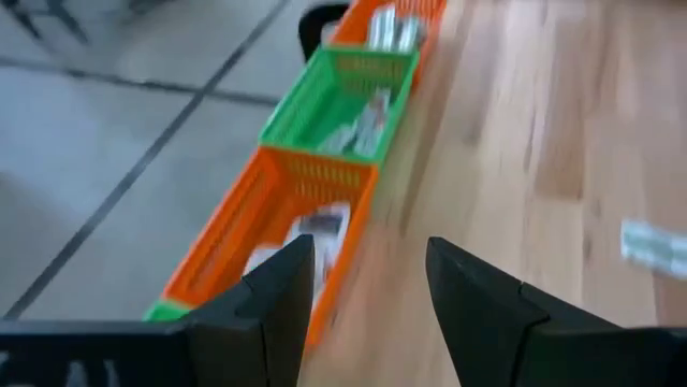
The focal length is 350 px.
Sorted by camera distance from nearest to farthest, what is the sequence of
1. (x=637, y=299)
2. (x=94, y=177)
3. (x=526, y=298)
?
(x=526, y=298) < (x=637, y=299) < (x=94, y=177)

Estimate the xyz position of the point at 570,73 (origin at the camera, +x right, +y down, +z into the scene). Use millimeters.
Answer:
(247, -134, 377)

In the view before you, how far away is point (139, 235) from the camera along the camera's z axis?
1.440 m

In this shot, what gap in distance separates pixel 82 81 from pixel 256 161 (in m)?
2.688

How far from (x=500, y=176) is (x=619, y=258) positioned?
10.8 centimetres

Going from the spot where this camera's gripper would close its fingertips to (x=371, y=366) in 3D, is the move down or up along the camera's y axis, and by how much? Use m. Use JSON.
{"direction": "down", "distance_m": 0.099}

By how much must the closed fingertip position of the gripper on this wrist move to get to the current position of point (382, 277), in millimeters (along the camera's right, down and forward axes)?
(20, 46, 169)

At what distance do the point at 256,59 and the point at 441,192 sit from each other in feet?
6.691

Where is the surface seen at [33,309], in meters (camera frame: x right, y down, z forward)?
(-1.191, 0.430, 1.314)

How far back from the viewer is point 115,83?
2195 millimetres

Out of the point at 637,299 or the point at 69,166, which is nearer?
the point at 637,299

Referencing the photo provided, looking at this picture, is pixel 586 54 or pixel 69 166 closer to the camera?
pixel 586 54

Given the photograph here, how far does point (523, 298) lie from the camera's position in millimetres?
67

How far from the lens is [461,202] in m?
0.307

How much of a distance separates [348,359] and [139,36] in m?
3.021

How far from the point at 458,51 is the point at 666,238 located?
292 mm

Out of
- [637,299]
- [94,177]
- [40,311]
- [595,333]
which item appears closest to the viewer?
[595,333]

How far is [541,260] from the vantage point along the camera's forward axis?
0.871 feet

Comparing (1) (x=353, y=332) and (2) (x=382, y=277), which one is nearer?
(1) (x=353, y=332)

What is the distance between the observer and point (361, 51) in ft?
1.200

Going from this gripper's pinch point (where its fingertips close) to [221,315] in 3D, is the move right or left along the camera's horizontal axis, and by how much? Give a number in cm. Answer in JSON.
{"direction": "left", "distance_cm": 3.2}

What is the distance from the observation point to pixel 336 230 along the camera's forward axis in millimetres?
302

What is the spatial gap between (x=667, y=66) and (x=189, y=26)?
2.802 m

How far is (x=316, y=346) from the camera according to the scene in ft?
0.838

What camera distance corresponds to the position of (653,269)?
248 millimetres

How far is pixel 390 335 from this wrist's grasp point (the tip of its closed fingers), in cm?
16.6

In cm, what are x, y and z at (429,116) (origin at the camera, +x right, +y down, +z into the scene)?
(9.1, -8.6, 37.4)
